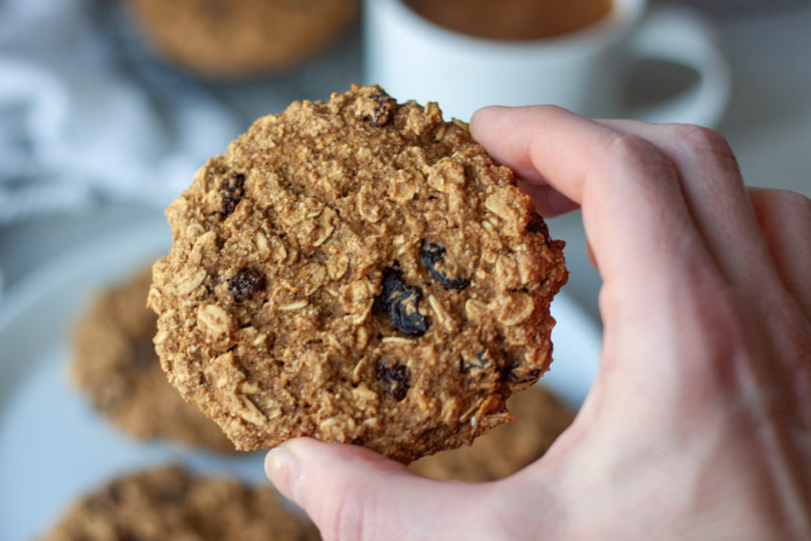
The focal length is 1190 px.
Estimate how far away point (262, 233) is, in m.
0.262
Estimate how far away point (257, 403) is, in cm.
25.5
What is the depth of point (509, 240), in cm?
26.1
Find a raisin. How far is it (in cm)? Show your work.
Pixel: (402, 304)
Edge pixels: (386, 269), (417, 336)
Apparent span = √((417 − 386)² + (336 − 269)²) = 74 px
Real span ≈ 1.6 cm
Distance = focal length × real span / apparent span = 1190 × 1.6 / 74 = 25.7 cm
